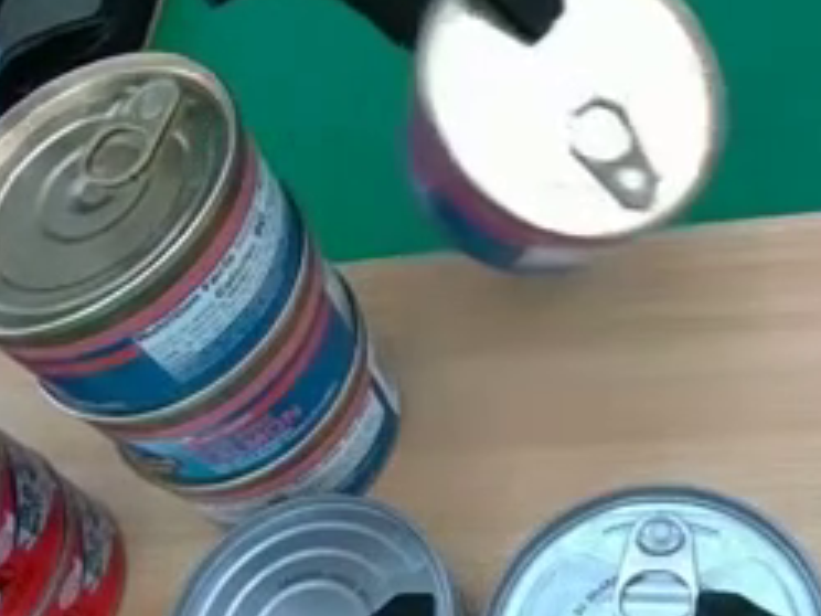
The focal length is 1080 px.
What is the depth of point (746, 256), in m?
0.34
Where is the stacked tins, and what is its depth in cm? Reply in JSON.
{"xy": [163, 273], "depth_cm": 24.0}
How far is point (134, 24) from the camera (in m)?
0.56
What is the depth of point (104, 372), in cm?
25.4
